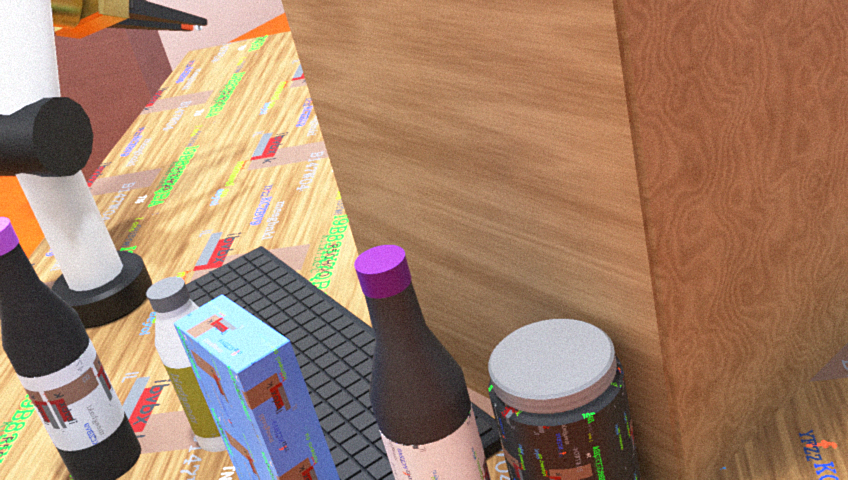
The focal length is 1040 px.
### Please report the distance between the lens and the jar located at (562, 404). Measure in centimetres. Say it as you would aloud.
Sixty-two centimetres.

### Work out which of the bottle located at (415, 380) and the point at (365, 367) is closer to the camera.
The bottle located at (415, 380).

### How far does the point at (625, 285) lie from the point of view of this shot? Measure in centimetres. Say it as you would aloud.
Sixty-three centimetres.

